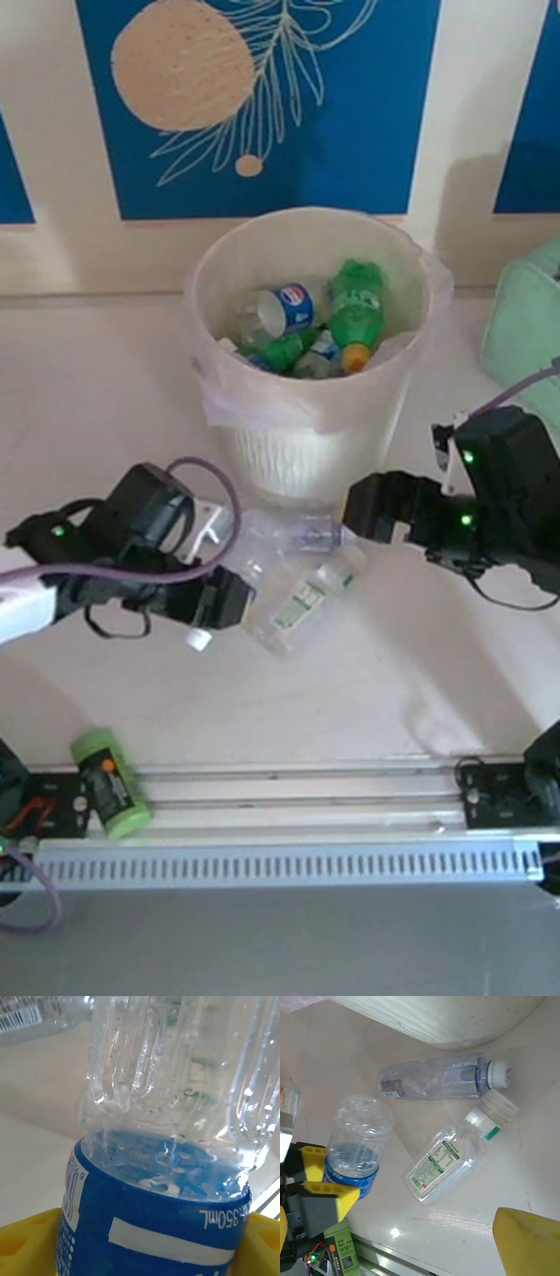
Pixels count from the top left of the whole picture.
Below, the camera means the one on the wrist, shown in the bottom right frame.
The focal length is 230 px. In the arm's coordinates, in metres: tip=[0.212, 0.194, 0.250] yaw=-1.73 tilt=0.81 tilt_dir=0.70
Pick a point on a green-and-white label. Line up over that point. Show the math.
Green-and-white label: pixel (449, 1161)
Going straight down, the gripper lands at: (511, 1167)
Error right in the image ≈ -0.054 m
Error up in the image ≈ 0.009 m
Image right, in the arm's axes = (cos(yaw), sin(yaw)) = (cos(-1.73), sin(-1.73)) = (-0.159, -0.987)
Image up, in the arm's axes = (-sin(yaw), cos(yaw)) = (0.987, -0.159)
Move = error right * image right + error up * image up = -0.054 * (-0.159, -0.987) + 0.009 * (0.987, -0.159) = (0.017, 0.052) m
New position = tip + move = (0.212, 0.194) + (0.017, 0.052) = (0.229, 0.246) m
Distance to move = sqrt(0.017^2 + 0.052^2) = 0.055 m
Lined up before the move (within 0.02 m)? 0.055 >= 0.02, so no
